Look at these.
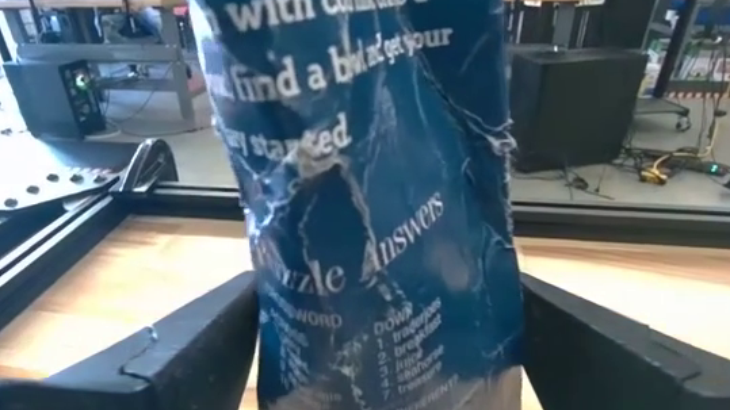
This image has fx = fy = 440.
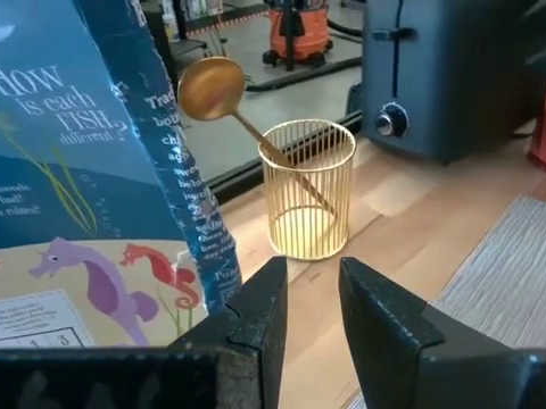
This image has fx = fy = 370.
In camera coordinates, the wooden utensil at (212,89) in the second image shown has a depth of 9.8 inches.
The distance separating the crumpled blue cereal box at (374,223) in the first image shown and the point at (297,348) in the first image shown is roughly 0.9 inches.
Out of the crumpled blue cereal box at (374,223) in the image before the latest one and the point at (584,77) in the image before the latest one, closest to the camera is the crumpled blue cereal box at (374,223) in the image before the latest one.
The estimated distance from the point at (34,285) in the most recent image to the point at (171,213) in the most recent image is 3.0 inches.
